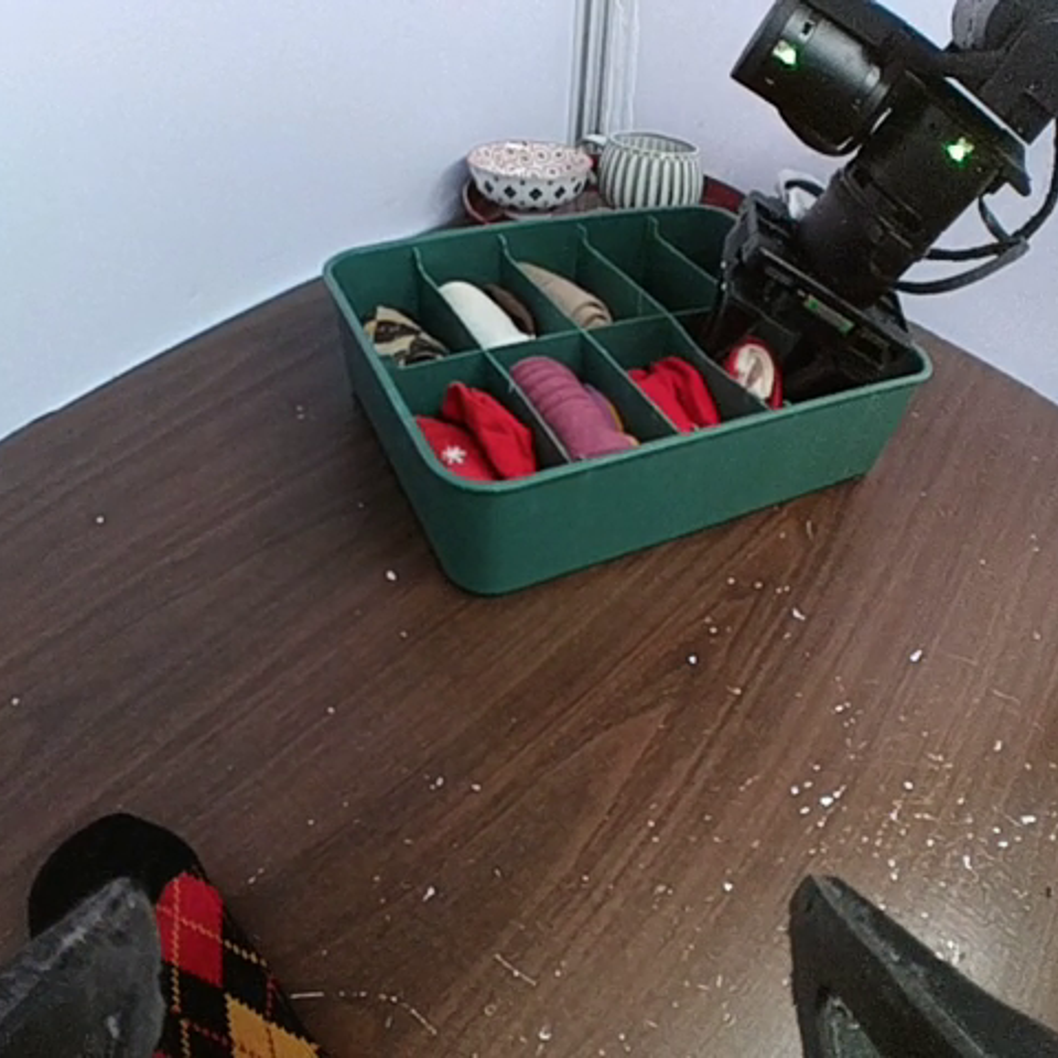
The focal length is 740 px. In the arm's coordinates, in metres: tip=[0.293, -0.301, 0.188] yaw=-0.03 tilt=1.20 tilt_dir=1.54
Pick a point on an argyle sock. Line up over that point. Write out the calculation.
Argyle sock: pixel (230, 1012)
Spot straight below the gripper: (477, 1049)
Error right in the picture ≈ -0.087 m
Error up in the picture ≈ 0.005 m
Picture right, in the arm's axes = (cos(yaw), sin(yaw)) = (cos(-0.03), sin(-0.03)) = (1.000, -0.030)
Picture up, in the arm's axes = (-sin(yaw), cos(yaw)) = (0.030, 1.000)
Move = error right · picture right + error up · picture up = -0.087 · (1.000, -0.030) + 0.005 · (0.030, 1.000) = (-0.087, 0.008) m
Goal = tip + move = (0.293, -0.301) + (-0.087, 0.008) = (0.206, -0.293) m
Distance to move = √((-0.087)² + 0.008²) = 0.087 m
Lined up to begin with (within 0.02 m)? 0.087 ≥ 0.02, so no
